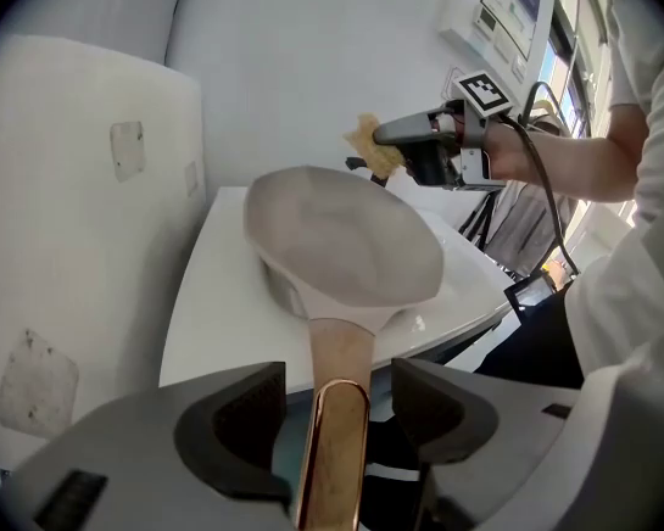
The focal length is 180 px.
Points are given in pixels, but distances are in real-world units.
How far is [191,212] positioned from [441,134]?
17.13 inches

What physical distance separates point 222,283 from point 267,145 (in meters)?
0.343

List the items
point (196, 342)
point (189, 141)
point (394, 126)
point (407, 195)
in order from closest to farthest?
point (196, 342)
point (394, 126)
point (189, 141)
point (407, 195)

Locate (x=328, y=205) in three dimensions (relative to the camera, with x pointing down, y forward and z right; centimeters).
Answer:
(-11.6, 34.2, -0.7)

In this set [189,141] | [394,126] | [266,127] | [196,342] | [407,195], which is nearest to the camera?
[196,342]

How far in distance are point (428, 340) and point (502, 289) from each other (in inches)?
13.18

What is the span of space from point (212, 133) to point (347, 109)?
1.012 ft

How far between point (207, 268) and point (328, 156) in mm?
383

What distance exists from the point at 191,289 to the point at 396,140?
12.03 inches

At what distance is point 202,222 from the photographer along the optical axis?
370mm

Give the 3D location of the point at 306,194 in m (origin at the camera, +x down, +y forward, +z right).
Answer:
(-0.130, 0.322, -0.047)

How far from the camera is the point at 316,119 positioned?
0.357 meters

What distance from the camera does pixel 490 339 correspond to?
1.262 m

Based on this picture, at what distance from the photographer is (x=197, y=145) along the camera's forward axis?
0.943 feet

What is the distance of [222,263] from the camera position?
0.210 meters

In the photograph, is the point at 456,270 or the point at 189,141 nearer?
the point at 189,141

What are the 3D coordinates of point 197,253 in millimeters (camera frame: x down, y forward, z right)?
(-16, 211, -175)

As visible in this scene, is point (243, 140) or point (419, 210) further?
point (419, 210)

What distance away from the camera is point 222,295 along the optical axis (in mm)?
179

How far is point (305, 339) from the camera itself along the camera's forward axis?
16.7cm

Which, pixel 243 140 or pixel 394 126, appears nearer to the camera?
pixel 394 126

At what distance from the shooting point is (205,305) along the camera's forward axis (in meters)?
0.164

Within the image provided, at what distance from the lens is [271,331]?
0.165 m
